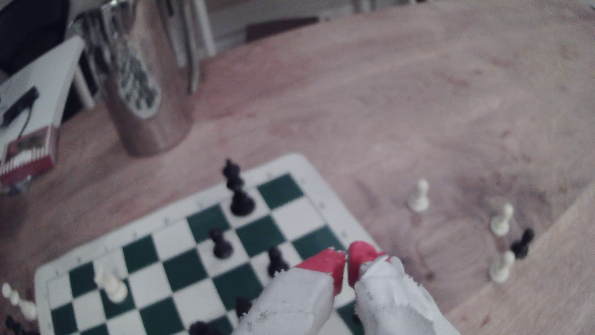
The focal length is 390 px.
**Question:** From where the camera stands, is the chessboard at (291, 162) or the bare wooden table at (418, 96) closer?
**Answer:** chessboard

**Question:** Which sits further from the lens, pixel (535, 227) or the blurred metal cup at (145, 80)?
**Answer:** blurred metal cup at (145, 80)

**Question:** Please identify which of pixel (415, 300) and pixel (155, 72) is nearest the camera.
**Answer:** pixel (415, 300)

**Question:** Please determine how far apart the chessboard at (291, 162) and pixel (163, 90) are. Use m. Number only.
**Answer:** 0.160

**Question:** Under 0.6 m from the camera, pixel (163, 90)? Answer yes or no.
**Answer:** yes

